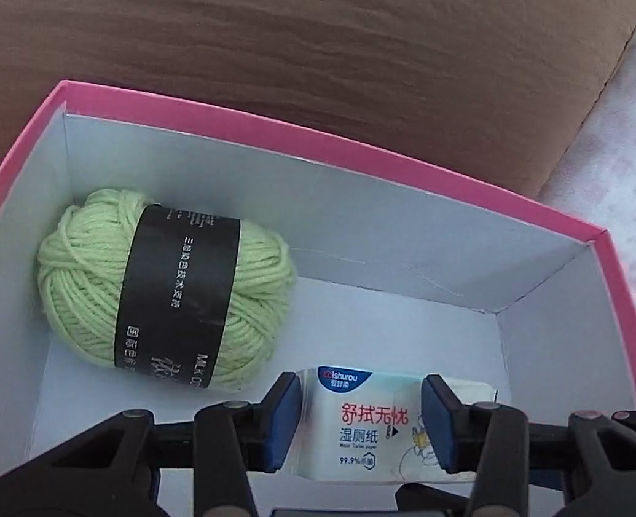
Query: what is distance of pixel [246, 125] to the camera
1. 3.3 inches
2. 14.7 inches
3. 7.0 inches
4. 1.6 inches
Result: 3
Query: Work out how far pixel [154, 320] is from the camera's viewpoint.
1. 9.7 inches
2. 6.6 inches
Result: 2
Query: Does pixel [219, 292] lie beyond 10 inches of the camera?
1. Yes
2. No
Result: 2
Query: Find the depth of pixel [90, 301].
1. 1.5 inches
2. 3.0 inches
3. 6.3 inches
4. 0.7 inches
Result: 3
Query: Okay, pixel [336, 110] versus pixel [139, 310]: which one's closer to the camera?
1. pixel [139, 310]
2. pixel [336, 110]
Result: 1
Query: From where this photo was taken, how far away is pixel [619, 235]?
1. 6.5 inches
2. 12.4 inches
Result: 2
